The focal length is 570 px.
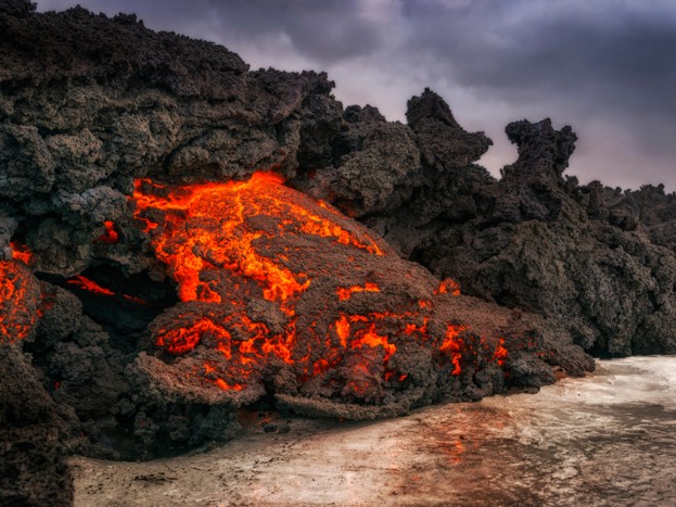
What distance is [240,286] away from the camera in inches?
307

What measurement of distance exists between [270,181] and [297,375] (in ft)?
12.9

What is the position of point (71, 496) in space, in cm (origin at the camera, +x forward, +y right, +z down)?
(399, -186, 169)

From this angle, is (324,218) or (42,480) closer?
(42,480)

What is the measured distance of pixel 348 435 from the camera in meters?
6.11

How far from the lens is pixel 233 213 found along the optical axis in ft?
27.8

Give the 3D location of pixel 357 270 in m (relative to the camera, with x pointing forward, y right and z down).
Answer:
(8.24, 0.29, 0.25)

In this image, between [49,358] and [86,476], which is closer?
[86,476]

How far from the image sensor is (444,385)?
7498 millimetres

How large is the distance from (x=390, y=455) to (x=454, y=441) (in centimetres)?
75

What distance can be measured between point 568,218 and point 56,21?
9.23m

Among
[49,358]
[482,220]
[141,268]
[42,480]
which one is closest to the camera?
[42,480]

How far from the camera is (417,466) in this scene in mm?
5114

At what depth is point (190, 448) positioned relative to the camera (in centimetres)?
633

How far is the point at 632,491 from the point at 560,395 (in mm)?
3093

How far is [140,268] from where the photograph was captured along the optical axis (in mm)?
8300

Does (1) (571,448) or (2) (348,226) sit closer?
(1) (571,448)

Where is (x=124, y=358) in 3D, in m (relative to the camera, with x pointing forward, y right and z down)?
(7.41, -2.77, 1.36)

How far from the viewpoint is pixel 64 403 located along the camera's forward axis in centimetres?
660

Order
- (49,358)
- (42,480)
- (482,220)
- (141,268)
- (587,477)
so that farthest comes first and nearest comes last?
(482,220), (141,268), (49,358), (587,477), (42,480)

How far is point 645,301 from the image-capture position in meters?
11.1

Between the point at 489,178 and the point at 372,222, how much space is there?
9.81 feet

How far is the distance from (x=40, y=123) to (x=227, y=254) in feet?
9.12
